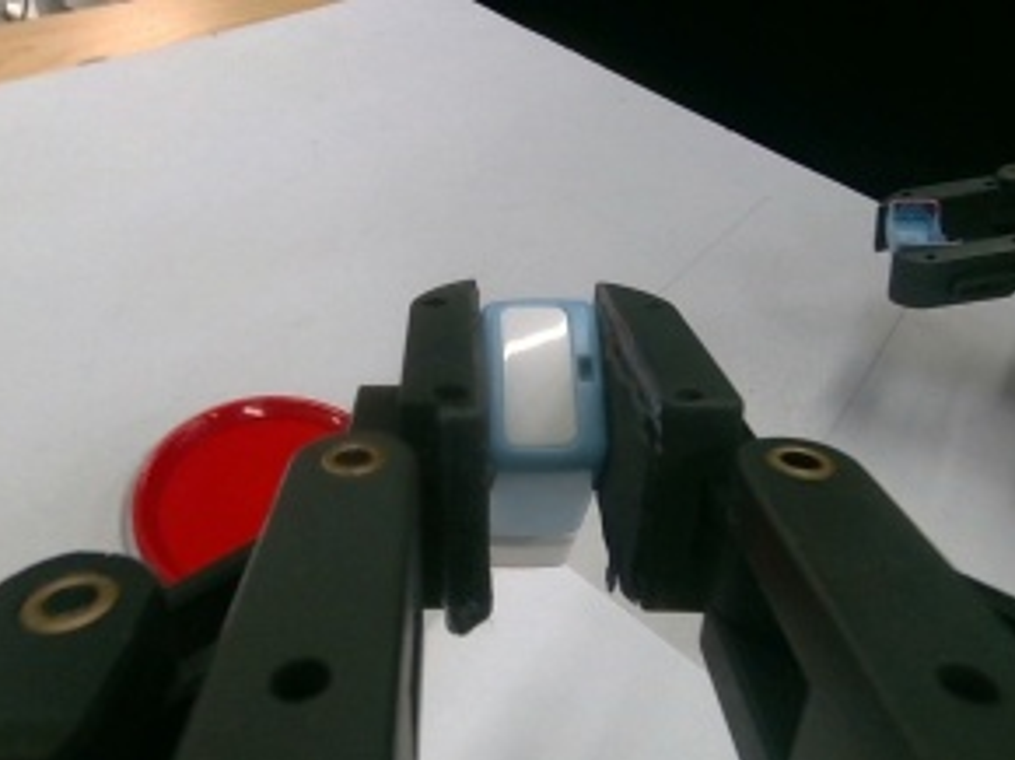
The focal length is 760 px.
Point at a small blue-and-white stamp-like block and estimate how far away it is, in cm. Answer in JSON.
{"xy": [547, 404], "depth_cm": 10.3}
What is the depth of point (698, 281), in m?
0.358
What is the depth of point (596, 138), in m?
0.440
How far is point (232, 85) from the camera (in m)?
0.396
